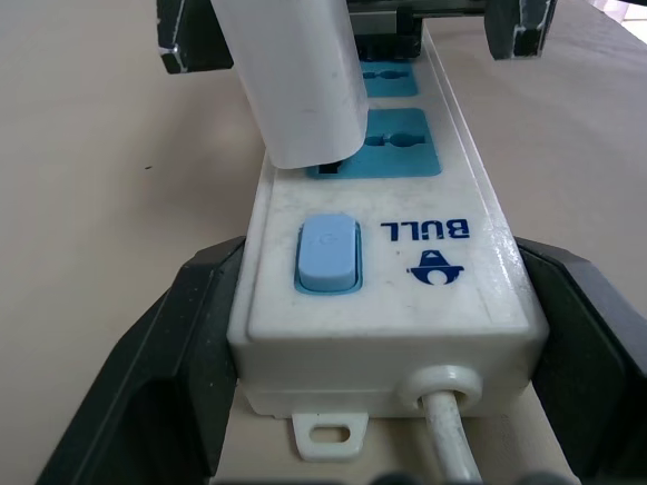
<question>Tell me how far into the scene the blue switch at (327, 251) sits, measured from the camera.
1: 50 millimeters
2: 30 millimeters
3: 85 millimeters</question>
<answer>3</answer>
<question>Need depth of the white charger at (292, 58) from the camera.
1: 45 millimeters
2: 82 millimeters
3: 151 millimeters</question>
<answer>2</answer>
<question>What would you say the width of the blue switch at (327, 251) is? In millimetres, please.</question>
<answer>12 millimeters.</answer>
<question>Looking at this photo, what's the depth of the power strip at (393, 285)?
1: 83 millimeters
2: 174 millimeters
3: 39 millimeters
4: 369 millimeters</question>
<answer>1</answer>
